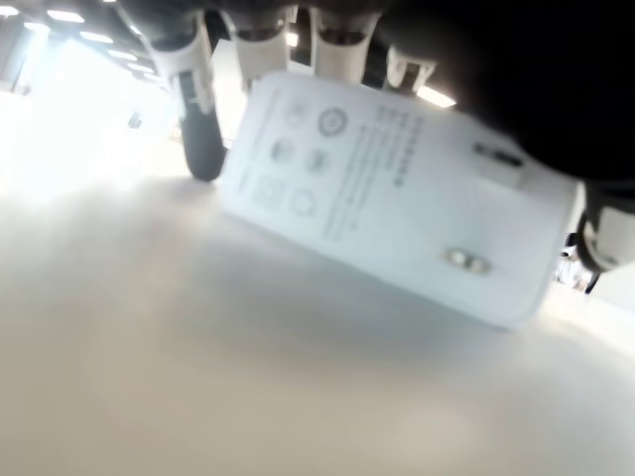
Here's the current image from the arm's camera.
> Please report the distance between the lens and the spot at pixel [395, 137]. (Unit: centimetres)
7.9
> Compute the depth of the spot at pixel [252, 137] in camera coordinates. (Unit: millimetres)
89
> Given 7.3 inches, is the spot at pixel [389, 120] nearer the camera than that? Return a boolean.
True
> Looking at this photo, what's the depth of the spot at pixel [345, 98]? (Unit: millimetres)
83
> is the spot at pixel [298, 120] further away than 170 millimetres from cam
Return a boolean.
False
